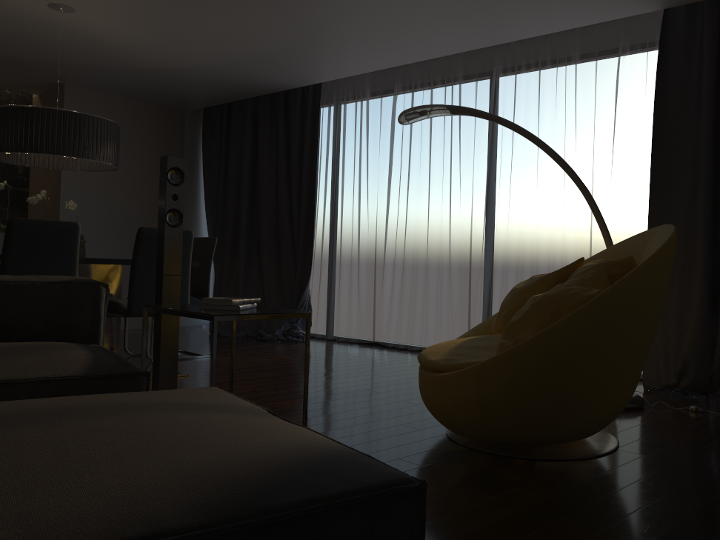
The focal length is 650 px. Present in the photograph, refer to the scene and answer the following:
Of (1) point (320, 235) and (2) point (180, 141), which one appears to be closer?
(1) point (320, 235)

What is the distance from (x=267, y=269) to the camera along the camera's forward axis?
7.12 metres

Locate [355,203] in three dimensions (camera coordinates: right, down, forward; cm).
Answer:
(-3, -67, 653)

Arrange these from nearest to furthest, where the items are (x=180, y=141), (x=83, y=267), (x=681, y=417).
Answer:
(x=681, y=417) < (x=83, y=267) < (x=180, y=141)

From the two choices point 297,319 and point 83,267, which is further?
point 297,319

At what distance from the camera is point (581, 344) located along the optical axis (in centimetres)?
224

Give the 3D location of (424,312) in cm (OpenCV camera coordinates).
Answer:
(59, 39, 597)

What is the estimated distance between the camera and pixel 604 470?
246 centimetres

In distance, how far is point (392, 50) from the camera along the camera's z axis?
5.20 m

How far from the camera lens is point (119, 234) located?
728cm

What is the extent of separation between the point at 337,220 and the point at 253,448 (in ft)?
18.2

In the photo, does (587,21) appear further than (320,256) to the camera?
No

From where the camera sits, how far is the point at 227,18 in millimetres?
4755

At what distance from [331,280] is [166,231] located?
11.6 ft

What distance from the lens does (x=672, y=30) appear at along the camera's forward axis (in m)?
4.15

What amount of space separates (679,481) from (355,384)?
2.26 meters

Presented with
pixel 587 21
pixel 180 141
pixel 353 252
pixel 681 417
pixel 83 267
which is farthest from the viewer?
pixel 180 141

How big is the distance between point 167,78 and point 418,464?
5.12m

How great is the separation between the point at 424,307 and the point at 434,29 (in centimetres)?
246

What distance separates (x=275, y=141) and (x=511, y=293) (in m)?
4.52

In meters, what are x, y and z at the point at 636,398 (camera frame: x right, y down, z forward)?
(1.59, 0.74, 3.62)

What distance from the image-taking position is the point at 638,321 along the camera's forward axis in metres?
2.32

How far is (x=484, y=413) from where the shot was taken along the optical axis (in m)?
2.39
